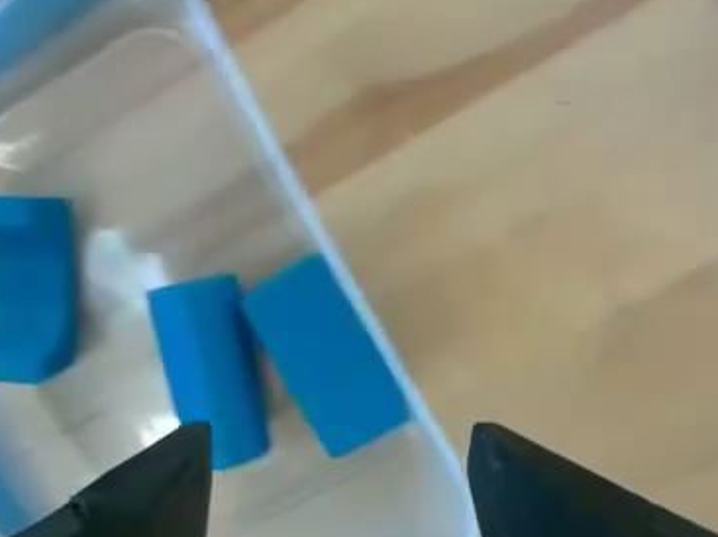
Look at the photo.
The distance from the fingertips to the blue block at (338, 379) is four inches.
